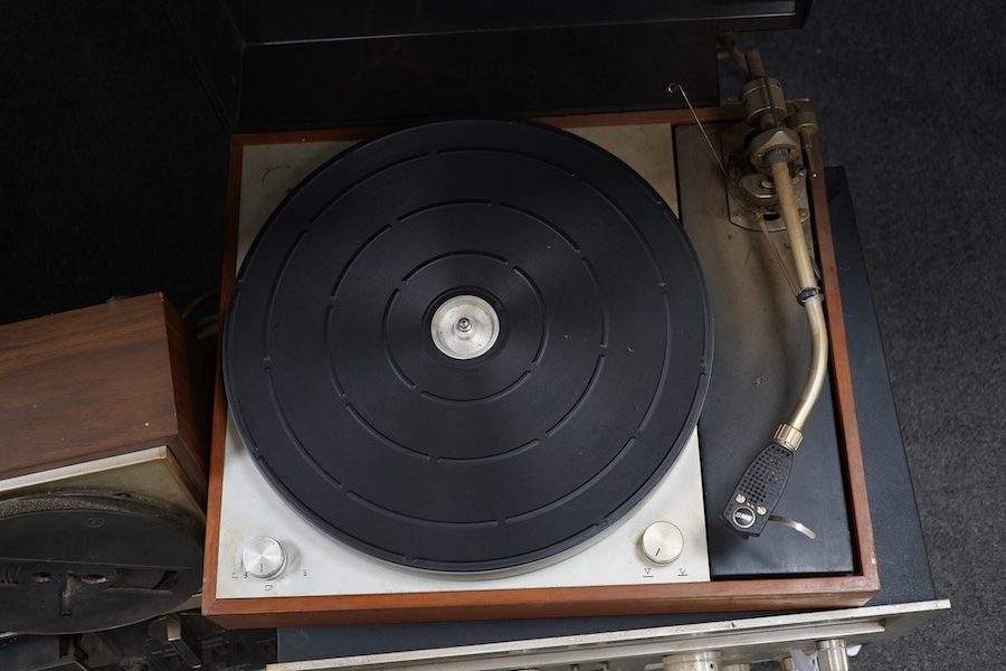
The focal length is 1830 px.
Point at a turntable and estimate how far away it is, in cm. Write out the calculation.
Location: (533, 374)
Edge pixels: (220, 390), (846, 357)
Apparent size = √((846 - 220)² + (390 - 357)²) = 627 px
Physical size ≈ 38.8 cm
Distance from the camera = focal length · physical size / apparent size = 1830 · 38.8 / 627 = 113.2 cm
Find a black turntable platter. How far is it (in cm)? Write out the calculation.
Location: (468, 345)
Edge pixels: (227, 391), (703, 298)
Apparent size = √((703 - 227)² + (391 - 298)²) = 485 px
Physical size ≈ 30.1 cm
Distance from the camera = focal length · physical size / apparent size = 1830 · 30.1 / 485 = 113.6 cm
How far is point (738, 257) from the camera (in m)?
1.185
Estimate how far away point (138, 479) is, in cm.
111.0
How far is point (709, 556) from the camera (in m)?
1.104
